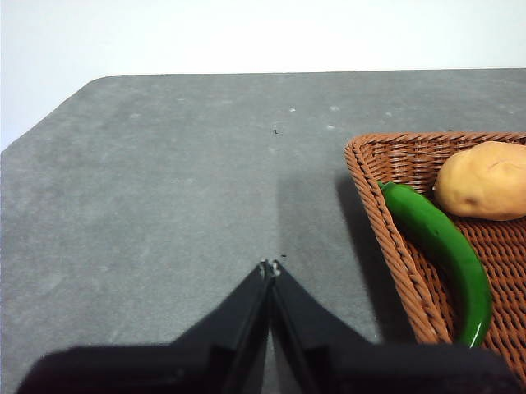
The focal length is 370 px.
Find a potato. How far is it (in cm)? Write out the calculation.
Pixel: (481, 180)
Edges: (479, 144), (479, 217)
Size in pixels = 217 - 144 = 73 px
True size ~ 6.0 cm
Distance from the camera = focal length * true size / size in pixels = 370 * 6.0 / 73 = 30.4 cm
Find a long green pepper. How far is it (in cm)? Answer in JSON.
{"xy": [426, 225], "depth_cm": 27.4}
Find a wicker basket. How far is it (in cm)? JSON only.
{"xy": [408, 158], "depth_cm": 35.2}
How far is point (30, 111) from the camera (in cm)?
72.9
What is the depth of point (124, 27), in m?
0.66
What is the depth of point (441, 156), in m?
0.35
